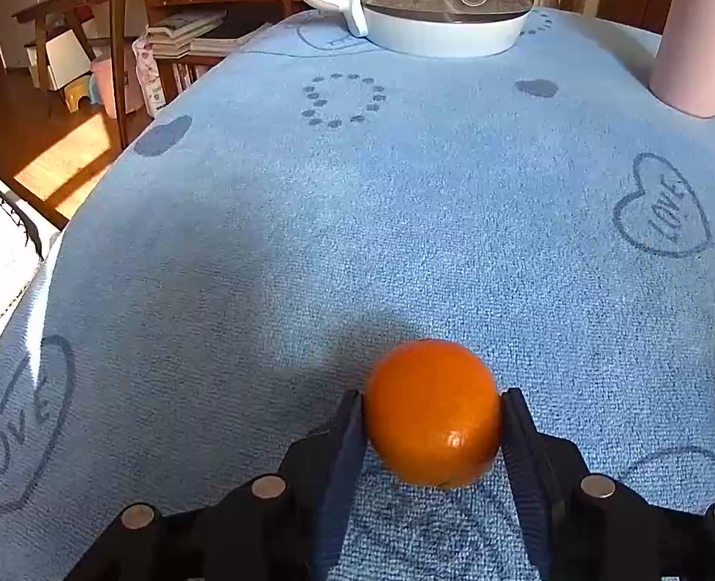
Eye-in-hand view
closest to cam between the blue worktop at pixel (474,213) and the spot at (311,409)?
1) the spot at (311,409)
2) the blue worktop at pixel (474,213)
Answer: 1
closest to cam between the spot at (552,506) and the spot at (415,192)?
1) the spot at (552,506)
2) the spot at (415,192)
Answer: 1
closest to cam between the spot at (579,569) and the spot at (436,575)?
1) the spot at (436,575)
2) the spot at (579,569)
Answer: 2
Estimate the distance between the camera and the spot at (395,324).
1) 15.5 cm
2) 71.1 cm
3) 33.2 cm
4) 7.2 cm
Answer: 1
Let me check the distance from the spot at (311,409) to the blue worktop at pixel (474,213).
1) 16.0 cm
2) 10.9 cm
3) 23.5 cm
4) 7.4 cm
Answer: 2
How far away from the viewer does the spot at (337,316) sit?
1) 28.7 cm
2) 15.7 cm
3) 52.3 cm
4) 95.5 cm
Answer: 2
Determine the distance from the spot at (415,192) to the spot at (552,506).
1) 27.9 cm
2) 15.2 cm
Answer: 2
